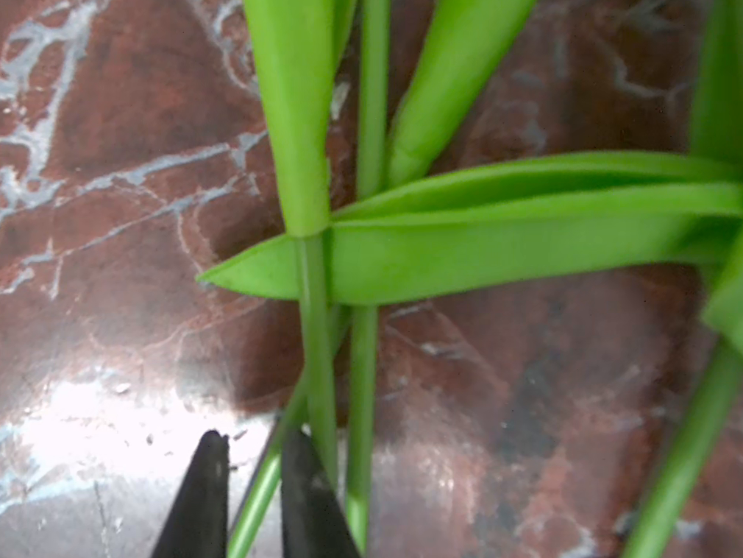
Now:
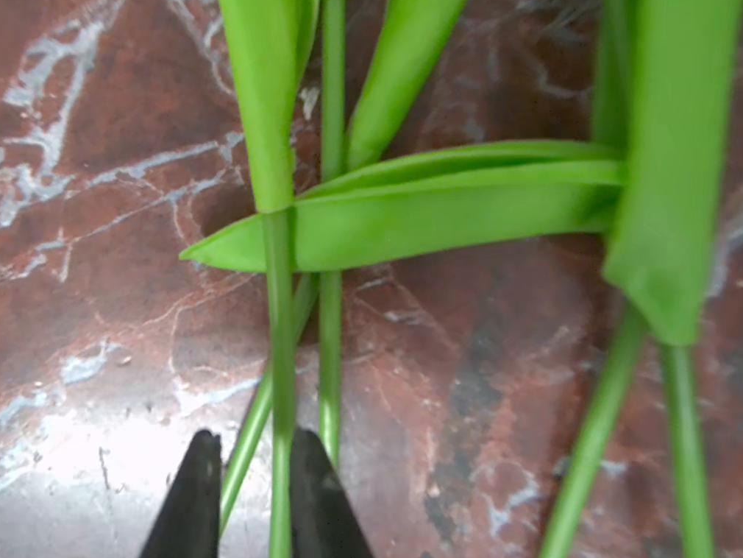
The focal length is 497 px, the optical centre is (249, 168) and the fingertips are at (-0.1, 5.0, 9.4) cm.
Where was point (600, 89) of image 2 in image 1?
[702, 90]
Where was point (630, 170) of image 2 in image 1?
out of view
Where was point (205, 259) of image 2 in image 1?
[224, 283]
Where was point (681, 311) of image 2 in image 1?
out of view
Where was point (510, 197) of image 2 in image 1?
[597, 225]
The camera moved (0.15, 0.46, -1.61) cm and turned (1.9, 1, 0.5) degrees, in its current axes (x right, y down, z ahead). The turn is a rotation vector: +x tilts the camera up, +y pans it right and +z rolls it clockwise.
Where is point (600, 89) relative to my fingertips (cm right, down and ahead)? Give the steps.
Same point in image 1: (702, 90)
Lens distortion: small
Without the rotation = (702, 90) rotated by (-1.9, -1, -0.5) degrees = (684, 104)
Shift in x = 684 - 600 = 84 px
Pixels from centre = 684 - 249 = 435 px
Depth = (focal length * move right - pixels from centre * move ahead) / shift = (497 * 0.15 - 435 * (-1.61)) / 84 = (74.55 - (-700.35)) / 84 = 774.9 / 84 = 9.2 cm
Right of the camera = (x - centre x) * depth / focal length = (600 - 249) * 9.2 / 497 = 6.5 cm
Down from the camera = (y - centre y) * depth / focal length = (89 - 168) * 9.2 / 497 = -1.5 cm
Offset = (right, down, depth) - fingertips = (6.5, -1.5, 9.2) - (-0.1, 5.0, 9.4) = (6.6, -6.5, -0.2) cm
Between the fingers? no
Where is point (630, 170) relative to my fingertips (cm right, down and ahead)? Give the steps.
Same point in image 1: out of view, so can't triangulate
Depth ~ 8.2 cm
Right of the camera = (x - centre x) * depth / focal length = (630 - 249) * 8.2 / 497 = 6.3 cm
Down from the camera = (y - centre y) * depth / focal length = (170 - 168) * 8.2 / 497 = 0.0 cm
Offset = (right, down, depth) - fingertips = (6.3, 0.0, 8.2) - (-0.1, 5.0, 9.4) = (6.4, -5.0, -1.2) cm
Between the fingers? no
